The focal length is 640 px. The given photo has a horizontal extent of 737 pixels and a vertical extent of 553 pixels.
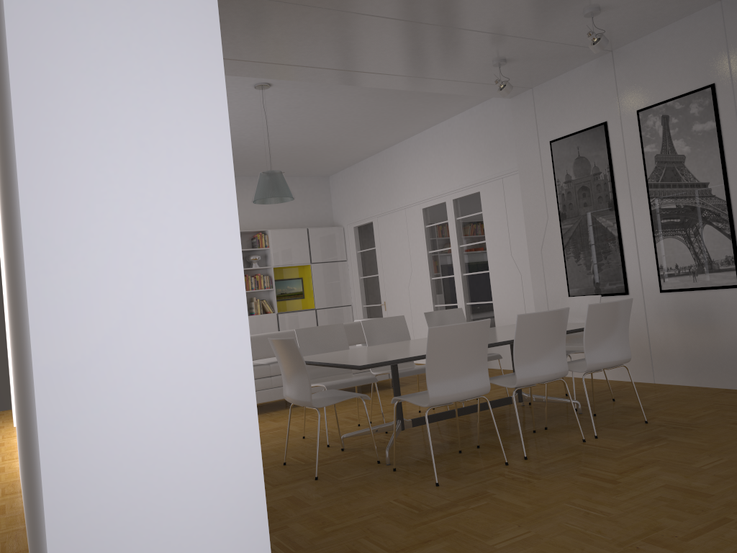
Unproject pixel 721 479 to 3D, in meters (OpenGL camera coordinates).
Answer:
(1.84, -1.13, -3.33)

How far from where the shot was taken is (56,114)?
3.88ft

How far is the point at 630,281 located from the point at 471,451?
2957 millimetres

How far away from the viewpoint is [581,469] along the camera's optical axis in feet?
12.4

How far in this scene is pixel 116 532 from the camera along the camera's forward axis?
1.16 m

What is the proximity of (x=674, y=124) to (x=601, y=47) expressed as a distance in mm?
1151

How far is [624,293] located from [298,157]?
18.9 ft

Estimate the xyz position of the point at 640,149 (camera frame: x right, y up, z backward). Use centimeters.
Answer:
(264, 110, -620)

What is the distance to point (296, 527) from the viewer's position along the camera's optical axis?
3301 mm

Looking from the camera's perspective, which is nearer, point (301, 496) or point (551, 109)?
point (301, 496)

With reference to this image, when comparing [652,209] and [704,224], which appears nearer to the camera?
[704,224]

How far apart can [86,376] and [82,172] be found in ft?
1.24

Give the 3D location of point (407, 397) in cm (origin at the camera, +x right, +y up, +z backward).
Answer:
(25, -86, -409)

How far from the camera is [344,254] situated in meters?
11.9

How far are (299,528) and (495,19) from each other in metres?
4.21

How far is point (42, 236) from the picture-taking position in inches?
45.3

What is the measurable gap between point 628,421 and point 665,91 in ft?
10.2

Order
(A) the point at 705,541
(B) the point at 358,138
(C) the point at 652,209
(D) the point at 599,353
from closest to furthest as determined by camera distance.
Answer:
1. (A) the point at 705,541
2. (D) the point at 599,353
3. (C) the point at 652,209
4. (B) the point at 358,138

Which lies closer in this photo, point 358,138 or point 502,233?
point 502,233

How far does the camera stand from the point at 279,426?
6079 mm

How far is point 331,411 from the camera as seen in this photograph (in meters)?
6.60

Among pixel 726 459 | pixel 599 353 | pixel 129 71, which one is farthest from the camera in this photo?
pixel 599 353

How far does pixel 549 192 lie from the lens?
725cm
